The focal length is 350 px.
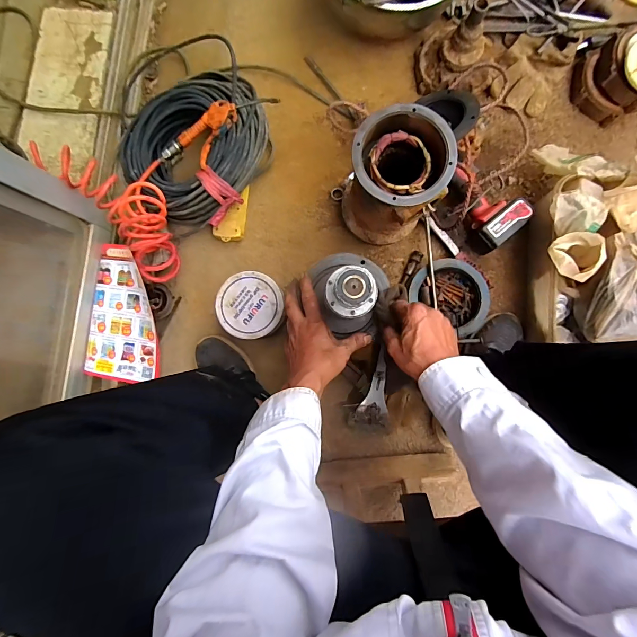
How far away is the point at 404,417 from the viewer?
674 millimetres

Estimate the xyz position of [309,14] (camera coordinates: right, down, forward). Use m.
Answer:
(-0.019, -0.616, 0.707)

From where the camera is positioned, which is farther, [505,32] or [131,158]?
[505,32]

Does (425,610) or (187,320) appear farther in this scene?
(187,320)

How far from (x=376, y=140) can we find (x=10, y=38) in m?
0.858

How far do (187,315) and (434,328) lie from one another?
19.12 inches

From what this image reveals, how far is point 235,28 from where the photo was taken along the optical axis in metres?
0.716

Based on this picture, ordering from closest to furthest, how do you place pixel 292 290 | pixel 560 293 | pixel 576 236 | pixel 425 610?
pixel 425 610 < pixel 292 290 < pixel 576 236 < pixel 560 293

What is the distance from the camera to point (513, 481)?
30.0cm

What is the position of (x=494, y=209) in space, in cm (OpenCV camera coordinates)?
(32.2, -20.0, 63.8)

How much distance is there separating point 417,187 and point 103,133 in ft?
2.249

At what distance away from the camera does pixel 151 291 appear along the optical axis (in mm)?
651

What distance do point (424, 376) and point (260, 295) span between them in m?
0.327

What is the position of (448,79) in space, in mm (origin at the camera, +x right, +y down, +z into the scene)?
(248, -458, 669)

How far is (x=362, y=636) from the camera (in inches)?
8.60

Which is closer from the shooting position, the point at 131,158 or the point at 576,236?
the point at 576,236

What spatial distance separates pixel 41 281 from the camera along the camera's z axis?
0.626 m

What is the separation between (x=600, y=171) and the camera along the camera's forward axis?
1.955ft

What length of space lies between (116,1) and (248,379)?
0.885 meters

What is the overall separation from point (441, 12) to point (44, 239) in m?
0.864

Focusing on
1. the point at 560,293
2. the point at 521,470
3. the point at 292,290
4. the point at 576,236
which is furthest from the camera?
the point at 560,293

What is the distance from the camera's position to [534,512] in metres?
0.282

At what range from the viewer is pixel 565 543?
0.266 m
